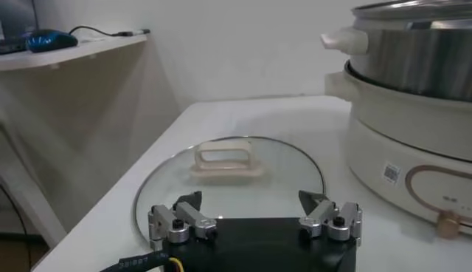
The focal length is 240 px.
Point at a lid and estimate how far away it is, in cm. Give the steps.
Location: (249, 173)
Opposite edges: (135, 196), (319, 169)
Size in the image = sqrt((319 - 135)^2 + (196 - 169)^2) = 186 px
Physical size ≈ 28.8 cm
Distance from the camera = focal length * physical size / size in the image = 240 * 28.8 / 186 = 37.2 cm
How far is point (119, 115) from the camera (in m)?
0.808
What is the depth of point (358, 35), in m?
0.264
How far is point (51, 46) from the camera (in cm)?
45.9
